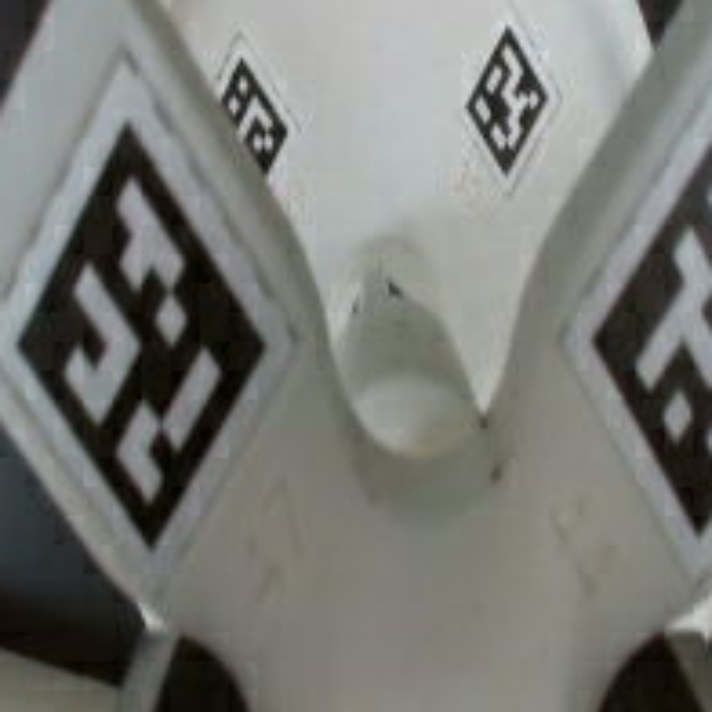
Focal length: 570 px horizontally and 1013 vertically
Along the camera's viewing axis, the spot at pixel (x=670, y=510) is 64 millimeters out.
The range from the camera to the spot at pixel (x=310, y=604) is 71 millimeters.
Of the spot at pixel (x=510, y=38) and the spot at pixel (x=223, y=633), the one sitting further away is the spot at pixel (x=510, y=38).
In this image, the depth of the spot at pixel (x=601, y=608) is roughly 69 millimeters.
